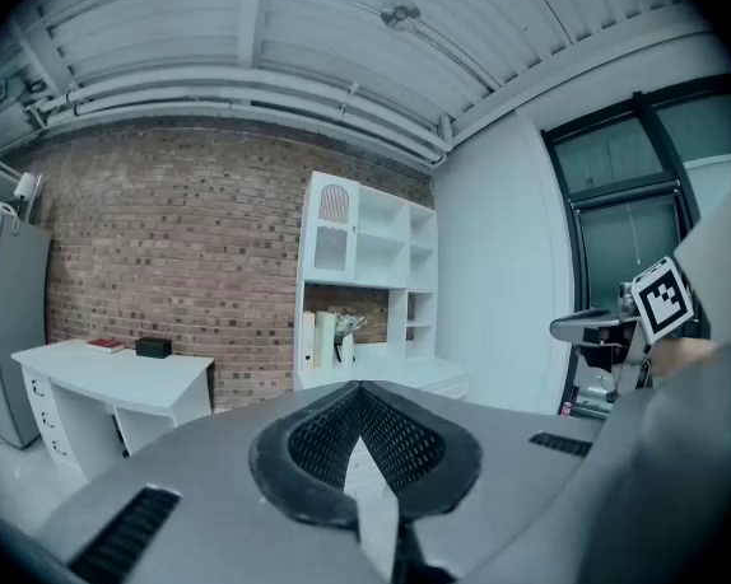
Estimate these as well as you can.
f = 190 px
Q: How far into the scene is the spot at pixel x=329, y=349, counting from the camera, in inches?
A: It's 41in away.
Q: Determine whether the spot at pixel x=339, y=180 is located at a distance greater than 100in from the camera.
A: nope
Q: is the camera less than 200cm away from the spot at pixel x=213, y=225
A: yep
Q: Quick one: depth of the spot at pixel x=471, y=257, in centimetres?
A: About 148cm from the camera.
